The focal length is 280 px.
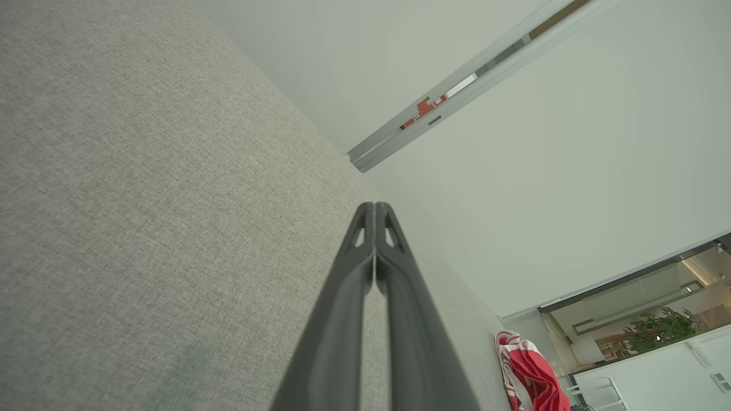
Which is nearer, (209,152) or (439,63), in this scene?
(209,152)

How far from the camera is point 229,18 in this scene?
60.2 cm

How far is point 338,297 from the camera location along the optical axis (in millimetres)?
66

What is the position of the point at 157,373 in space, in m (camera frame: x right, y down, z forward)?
(-0.102, 0.088, 0.132)

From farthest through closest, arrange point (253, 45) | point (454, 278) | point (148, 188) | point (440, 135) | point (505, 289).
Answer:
point (505, 289)
point (440, 135)
point (253, 45)
point (454, 278)
point (148, 188)

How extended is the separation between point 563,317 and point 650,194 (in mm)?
3879

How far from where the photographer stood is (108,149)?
0.162 metres

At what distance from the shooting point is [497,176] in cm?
80.0

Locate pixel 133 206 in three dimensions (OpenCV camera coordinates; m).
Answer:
(-0.134, 0.006, 0.158)

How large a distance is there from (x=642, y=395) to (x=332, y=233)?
13.143 ft

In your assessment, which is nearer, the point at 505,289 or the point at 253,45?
the point at 253,45

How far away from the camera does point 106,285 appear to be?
13.2 centimetres

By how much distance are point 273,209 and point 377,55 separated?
1.737 ft

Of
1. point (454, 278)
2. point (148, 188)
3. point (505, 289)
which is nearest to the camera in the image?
point (148, 188)

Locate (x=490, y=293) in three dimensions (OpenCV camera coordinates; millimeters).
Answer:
(501, 388, 1102)

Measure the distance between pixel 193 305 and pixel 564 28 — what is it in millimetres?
816

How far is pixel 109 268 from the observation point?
136 mm

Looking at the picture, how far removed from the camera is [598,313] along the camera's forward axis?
11.686ft

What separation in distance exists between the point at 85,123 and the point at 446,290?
48.9 centimetres

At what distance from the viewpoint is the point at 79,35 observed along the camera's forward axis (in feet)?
0.605

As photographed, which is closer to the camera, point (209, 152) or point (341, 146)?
point (209, 152)

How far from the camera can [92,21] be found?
0.198m

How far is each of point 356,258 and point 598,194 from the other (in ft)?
3.364
